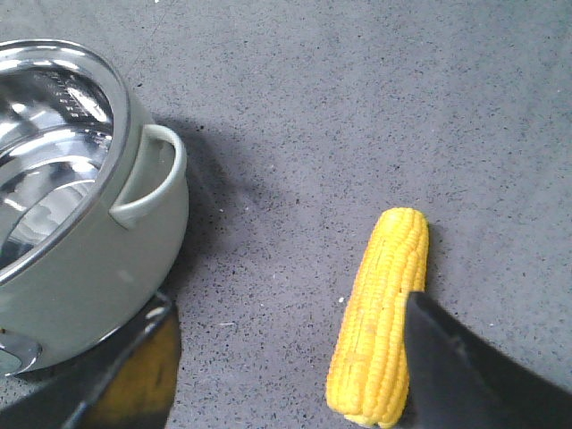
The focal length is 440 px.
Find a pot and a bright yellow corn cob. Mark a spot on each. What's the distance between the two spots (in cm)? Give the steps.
Pot: at (94, 194), depth ≈ 26.7 cm
Bright yellow corn cob: at (368, 377), depth ≈ 27.3 cm
Gap across the image ≈ 20.3 cm
Depth gap = 27.3 - 26.7 = 0.6 cm
Distance = √(gap across the image² + depth gap²) = √(20.3² + 0.6²) = 20.3 cm
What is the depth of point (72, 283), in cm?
27.7
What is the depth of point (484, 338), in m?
0.318
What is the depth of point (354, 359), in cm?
28.0
